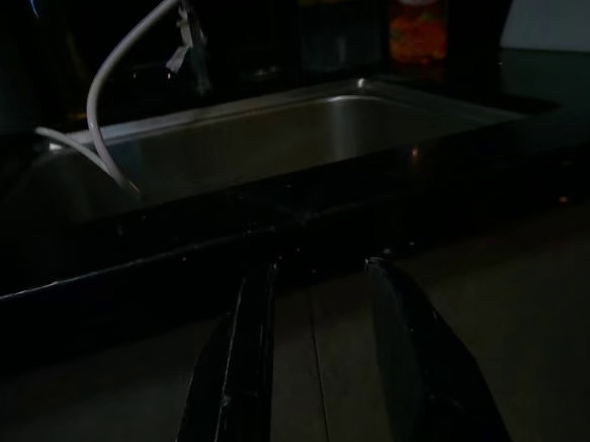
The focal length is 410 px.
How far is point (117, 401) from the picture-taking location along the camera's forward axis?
0.264 metres

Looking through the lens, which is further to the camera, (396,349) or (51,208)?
(51,208)

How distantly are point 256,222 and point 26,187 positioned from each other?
1.292ft

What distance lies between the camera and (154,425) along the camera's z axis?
284 millimetres

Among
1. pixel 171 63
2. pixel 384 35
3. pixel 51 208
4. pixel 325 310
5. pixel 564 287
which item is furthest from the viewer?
pixel 384 35

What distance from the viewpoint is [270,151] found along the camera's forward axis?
2.215 feet

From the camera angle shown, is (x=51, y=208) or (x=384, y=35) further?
(x=384, y=35)

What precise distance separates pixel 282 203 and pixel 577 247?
10.89 inches

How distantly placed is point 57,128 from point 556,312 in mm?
661

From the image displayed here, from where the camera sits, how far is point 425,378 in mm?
69

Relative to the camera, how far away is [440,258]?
30.6 cm

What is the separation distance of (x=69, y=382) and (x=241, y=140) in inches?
18.50

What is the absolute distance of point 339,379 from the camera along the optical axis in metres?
0.327

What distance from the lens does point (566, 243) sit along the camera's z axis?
347mm

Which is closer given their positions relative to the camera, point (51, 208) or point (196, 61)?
point (51, 208)

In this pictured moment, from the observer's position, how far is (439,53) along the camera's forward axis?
630 mm

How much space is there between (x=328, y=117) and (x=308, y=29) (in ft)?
0.509

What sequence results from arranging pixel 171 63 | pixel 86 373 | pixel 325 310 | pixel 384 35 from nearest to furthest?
pixel 86 373
pixel 325 310
pixel 171 63
pixel 384 35

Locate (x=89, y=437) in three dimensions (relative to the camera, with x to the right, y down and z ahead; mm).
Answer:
(-136, 143, 268)

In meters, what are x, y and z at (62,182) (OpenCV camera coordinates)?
(-0.318, -0.053, 0.551)

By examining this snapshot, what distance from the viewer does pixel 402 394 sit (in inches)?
3.01

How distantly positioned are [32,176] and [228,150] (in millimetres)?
273

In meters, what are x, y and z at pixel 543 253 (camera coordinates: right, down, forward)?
(0.209, 0.027, 0.344)
